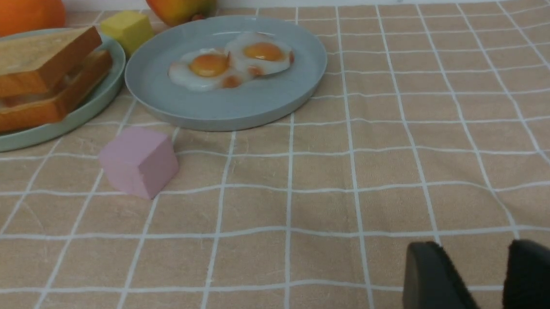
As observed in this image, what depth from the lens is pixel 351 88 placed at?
40.9 centimetres

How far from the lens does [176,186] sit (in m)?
0.326

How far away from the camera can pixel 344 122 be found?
1.216 ft

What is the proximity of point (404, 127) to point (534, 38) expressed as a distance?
0.708 ft

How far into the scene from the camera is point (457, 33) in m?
0.476

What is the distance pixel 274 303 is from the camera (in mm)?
250

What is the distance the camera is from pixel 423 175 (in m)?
0.318

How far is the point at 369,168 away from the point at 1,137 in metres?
0.282

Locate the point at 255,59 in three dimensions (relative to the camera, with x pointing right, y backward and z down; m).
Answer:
(-0.018, -0.426, -0.091)

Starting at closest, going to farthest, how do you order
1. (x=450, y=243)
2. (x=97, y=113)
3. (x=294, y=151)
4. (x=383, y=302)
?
(x=383, y=302)
(x=450, y=243)
(x=294, y=151)
(x=97, y=113)

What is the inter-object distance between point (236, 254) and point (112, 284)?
0.076 metres

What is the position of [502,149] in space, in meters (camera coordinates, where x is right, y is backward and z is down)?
(0.175, -0.333, -0.004)

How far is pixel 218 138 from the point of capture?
36.5cm

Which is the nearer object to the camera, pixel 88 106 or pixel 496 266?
pixel 496 266

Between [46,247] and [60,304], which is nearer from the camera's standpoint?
[60,304]

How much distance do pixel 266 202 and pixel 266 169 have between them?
0.035m

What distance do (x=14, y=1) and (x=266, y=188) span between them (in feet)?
1.167

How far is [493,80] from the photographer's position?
404 millimetres

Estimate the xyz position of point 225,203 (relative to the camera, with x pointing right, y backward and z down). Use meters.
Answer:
(-0.035, -0.310, 0.034)

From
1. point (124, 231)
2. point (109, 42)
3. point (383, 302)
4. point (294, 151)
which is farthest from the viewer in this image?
point (109, 42)

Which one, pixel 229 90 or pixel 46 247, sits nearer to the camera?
pixel 46 247

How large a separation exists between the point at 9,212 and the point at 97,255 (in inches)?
3.28

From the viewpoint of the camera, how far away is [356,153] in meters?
0.340
